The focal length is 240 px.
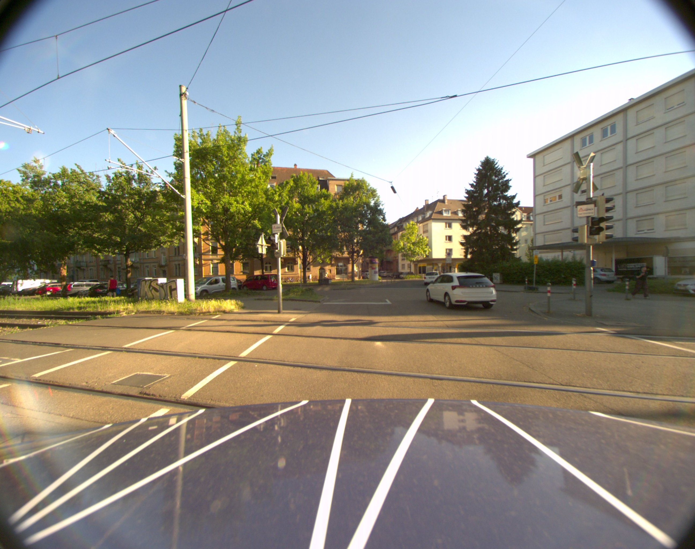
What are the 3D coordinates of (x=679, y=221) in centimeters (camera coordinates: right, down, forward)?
(3183, -532, 2350)

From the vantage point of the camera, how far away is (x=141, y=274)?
47331mm

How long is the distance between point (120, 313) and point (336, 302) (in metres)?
10.0

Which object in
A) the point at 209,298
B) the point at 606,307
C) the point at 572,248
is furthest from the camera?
the point at 572,248

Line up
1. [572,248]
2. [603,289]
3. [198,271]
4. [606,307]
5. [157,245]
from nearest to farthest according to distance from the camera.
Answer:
[606,307] → [603,289] → [157,245] → [572,248] → [198,271]

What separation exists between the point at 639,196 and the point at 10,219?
2353 inches

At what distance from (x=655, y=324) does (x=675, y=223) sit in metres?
29.3

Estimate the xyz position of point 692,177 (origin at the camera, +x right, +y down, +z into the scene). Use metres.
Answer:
(31.71, -9.18, 22.51)

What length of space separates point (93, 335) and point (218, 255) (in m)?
39.0

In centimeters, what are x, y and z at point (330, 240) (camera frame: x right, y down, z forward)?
(-235, -461, 3083)

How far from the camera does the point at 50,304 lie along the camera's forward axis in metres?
14.8

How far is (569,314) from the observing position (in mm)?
8463

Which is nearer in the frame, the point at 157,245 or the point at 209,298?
the point at 209,298

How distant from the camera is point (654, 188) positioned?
82.1 feet

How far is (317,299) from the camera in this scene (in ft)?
51.6

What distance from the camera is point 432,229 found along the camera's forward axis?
5087cm

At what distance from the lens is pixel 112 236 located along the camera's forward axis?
73.9 feet

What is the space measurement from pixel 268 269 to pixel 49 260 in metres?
25.3

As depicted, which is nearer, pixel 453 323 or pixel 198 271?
pixel 453 323

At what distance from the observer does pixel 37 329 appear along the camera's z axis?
8.55 meters

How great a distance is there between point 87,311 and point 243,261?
2922cm

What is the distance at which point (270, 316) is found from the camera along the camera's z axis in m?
9.50
